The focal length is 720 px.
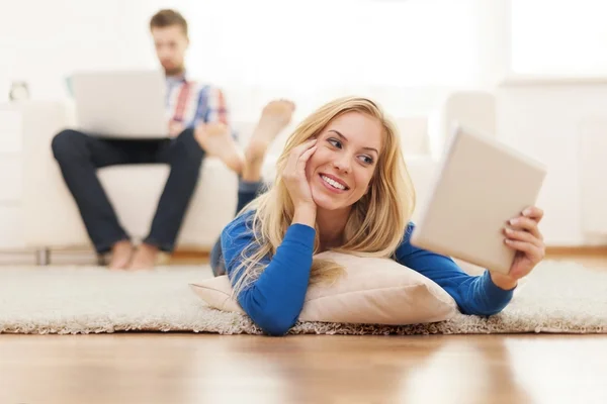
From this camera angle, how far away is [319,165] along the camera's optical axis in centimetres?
133

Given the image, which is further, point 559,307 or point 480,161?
point 559,307

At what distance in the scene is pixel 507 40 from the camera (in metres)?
3.63

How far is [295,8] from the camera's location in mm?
3775

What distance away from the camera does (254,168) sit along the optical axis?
81.6 inches

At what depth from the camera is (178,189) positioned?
8.66 feet

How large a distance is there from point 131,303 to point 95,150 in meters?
1.28

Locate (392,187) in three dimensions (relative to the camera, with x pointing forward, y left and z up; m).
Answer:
(1.43, -0.18, 0.03)

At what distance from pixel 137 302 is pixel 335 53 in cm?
244

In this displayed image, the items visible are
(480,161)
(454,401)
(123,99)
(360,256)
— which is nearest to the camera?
(454,401)

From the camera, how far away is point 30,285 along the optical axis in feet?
6.76

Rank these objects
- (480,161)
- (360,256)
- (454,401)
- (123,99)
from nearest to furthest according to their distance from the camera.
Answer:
(454,401), (480,161), (360,256), (123,99)

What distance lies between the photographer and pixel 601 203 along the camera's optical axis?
3.40m

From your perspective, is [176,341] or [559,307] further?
[559,307]

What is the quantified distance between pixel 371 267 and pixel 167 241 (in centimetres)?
145

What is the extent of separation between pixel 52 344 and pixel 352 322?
0.52 m

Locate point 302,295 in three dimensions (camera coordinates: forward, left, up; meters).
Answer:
(1.28, 0.00, -0.17)

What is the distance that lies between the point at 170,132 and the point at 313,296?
172cm

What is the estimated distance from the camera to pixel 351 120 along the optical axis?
1.35m

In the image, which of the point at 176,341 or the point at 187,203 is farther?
the point at 187,203

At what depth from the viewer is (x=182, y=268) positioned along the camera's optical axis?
2617mm

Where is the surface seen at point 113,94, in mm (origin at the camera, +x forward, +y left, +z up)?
(2611, 691, 393)

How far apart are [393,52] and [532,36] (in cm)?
71
